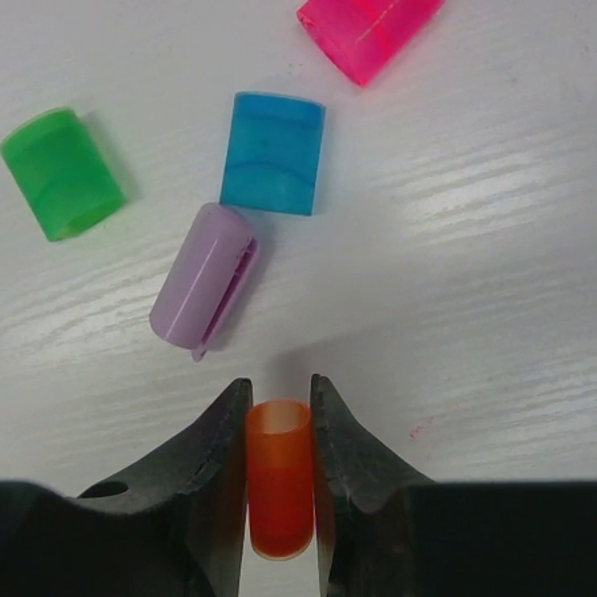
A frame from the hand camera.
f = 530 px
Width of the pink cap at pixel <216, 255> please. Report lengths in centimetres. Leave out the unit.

1.9

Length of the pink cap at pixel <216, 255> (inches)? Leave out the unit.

1.6

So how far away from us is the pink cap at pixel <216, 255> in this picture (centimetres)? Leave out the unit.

14.3

